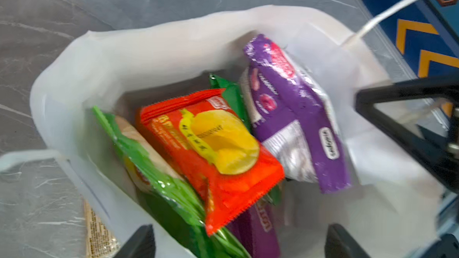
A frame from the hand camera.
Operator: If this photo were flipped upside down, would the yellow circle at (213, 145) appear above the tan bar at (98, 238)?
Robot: No
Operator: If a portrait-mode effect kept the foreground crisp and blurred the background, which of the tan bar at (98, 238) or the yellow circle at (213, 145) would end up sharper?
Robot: The yellow circle
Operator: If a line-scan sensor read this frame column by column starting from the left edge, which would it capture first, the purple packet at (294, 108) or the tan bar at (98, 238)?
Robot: The tan bar
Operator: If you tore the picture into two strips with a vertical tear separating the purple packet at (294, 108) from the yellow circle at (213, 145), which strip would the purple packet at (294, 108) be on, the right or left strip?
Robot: Right
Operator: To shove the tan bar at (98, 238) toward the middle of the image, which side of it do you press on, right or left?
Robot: Left
